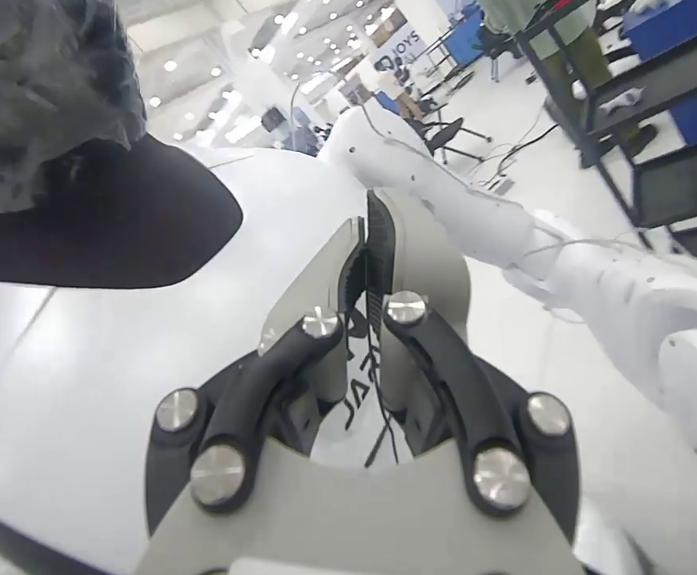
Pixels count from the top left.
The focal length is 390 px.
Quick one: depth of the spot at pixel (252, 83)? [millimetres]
Approx. 5013 mm
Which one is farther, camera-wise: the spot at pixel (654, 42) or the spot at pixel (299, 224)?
The spot at pixel (654, 42)
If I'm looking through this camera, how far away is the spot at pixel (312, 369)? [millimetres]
Approx. 85 mm
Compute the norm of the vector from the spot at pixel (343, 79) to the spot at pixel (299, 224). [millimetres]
Approx. 5937 mm
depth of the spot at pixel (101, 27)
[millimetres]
Approx. 168 mm
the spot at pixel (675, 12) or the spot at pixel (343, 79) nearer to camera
The spot at pixel (675, 12)
